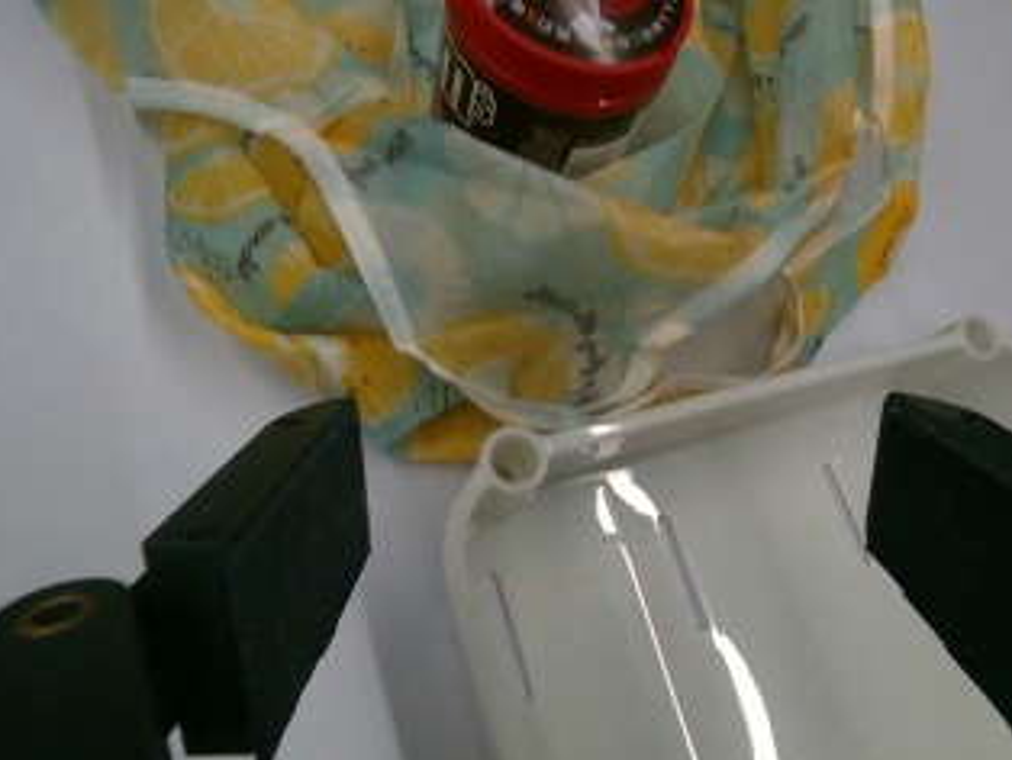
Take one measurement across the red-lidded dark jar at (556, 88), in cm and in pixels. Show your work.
True span ≈ 6.1 cm
Endpoints: (436, 88), (659, 88)
Span in pixels = 659 − 436 = 223 px
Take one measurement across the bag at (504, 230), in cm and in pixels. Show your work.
True span ≈ 23.4 cm
Endpoints: (169, 230), (904, 230)
Span in pixels = 904 − 169 = 735 px
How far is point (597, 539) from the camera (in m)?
0.21
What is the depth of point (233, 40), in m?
0.17
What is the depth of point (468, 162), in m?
0.16
